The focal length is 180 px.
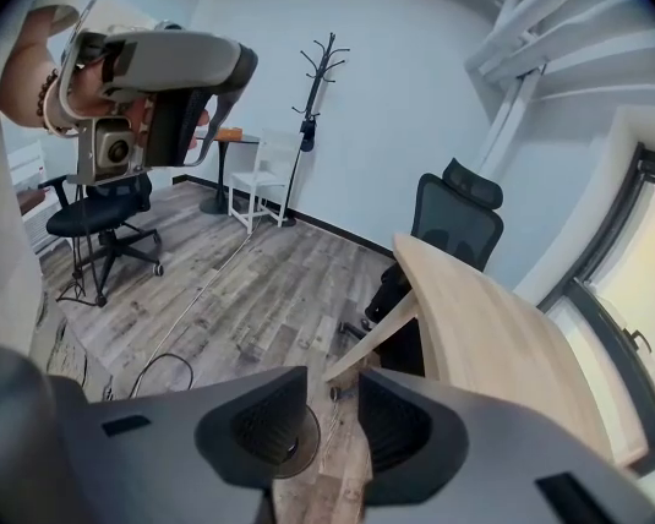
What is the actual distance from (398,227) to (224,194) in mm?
1903

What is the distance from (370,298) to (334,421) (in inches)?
35.01

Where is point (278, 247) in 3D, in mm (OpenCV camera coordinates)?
(-400, -118, 1486)

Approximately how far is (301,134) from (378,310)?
139.3 centimetres

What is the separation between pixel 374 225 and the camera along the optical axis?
1824mm

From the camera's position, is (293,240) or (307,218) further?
(307,218)

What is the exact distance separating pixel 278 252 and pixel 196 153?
5.946ft

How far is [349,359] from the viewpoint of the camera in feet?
1.970

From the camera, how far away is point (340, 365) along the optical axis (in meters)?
0.653

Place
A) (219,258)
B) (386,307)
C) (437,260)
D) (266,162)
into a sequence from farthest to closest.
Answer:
(266,162)
(219,258)
(386,307)
(437,260)

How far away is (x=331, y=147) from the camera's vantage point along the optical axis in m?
1.546

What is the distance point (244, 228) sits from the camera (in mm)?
1565

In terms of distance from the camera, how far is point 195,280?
970 millimetres

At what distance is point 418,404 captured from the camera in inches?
2.16

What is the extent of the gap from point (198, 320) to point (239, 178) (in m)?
1.148

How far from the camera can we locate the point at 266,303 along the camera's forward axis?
1.029 metres

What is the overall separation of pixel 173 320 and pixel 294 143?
1426mm

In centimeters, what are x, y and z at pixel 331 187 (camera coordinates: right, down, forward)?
(3.4, -72.1, 174.3)

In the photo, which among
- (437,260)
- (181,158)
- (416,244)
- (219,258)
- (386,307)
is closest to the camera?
(181,158)

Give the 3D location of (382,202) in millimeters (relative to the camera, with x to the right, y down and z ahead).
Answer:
(518, -568, 1682)

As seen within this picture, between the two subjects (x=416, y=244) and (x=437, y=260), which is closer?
(x=437, y=260)

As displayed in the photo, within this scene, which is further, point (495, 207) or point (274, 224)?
point (274, 224)

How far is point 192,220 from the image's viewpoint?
1.421 metres
